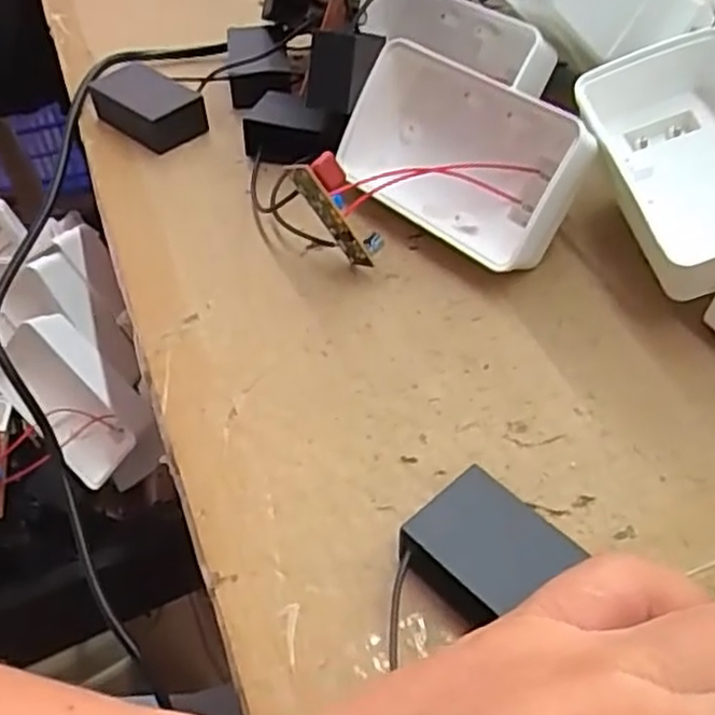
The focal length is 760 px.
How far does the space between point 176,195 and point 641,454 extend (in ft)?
0.71

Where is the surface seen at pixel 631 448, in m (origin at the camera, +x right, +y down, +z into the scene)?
(0.081, 0.027, 0.226)

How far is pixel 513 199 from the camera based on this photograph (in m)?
0.28

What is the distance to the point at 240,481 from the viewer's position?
22.1cm

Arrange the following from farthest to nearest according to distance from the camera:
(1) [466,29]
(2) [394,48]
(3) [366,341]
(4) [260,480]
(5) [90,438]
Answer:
(5) [90,438]
(1) [466,29]
(2) [394,48]
(3) [366,341]
(4) [260,480]

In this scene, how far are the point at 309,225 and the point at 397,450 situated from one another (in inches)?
3.92

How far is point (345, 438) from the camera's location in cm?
23.0

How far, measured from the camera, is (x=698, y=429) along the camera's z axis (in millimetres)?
230

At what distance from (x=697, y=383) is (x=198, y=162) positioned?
22.4 centimetres

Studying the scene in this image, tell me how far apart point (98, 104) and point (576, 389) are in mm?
249

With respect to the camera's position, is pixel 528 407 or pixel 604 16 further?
pixel 604 16

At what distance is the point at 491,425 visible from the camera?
23.3 centimetres

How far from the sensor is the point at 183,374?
9.88 inches

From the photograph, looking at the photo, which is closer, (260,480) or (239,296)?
(260,480)

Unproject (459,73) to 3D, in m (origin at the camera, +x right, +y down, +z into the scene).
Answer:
(0.036, -0.101, 0.271)

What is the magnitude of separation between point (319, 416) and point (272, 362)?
0.03 meters

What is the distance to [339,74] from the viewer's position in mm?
291

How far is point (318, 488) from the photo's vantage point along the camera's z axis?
0.22 m

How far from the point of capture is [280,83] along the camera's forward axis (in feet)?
1.11

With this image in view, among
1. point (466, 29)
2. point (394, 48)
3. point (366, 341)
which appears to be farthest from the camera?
point (466, 29)

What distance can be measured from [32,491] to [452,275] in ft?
0.99

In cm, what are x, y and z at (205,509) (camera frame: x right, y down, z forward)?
(-4.3, 4.3, 21.6)
